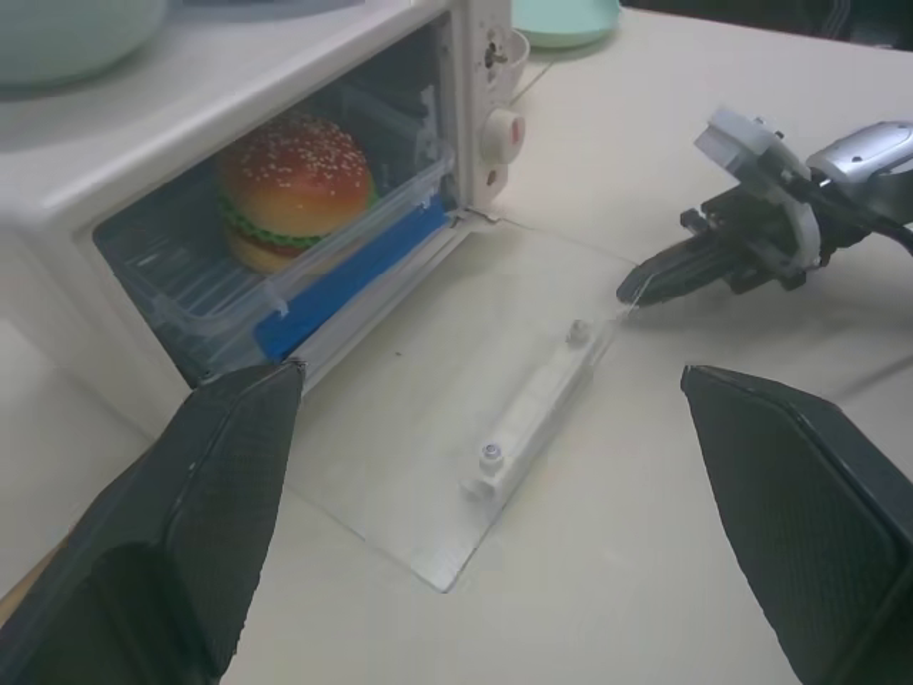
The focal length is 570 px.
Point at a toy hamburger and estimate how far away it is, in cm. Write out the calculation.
Position in the image: (296, 177)
Opposite edges: (226, 227), (353, 140)
Size in pixels = √((353 - 226)² + (227 - 140)²) = 154 px
Real size ≈ 8.4 cm
Distance from the camera = focal length · real size / size in pixels = 570 · 8.4 / 154 = 31.1 cm
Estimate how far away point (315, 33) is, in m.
0.238
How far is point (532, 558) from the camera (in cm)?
27.0
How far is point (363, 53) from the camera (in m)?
0.238
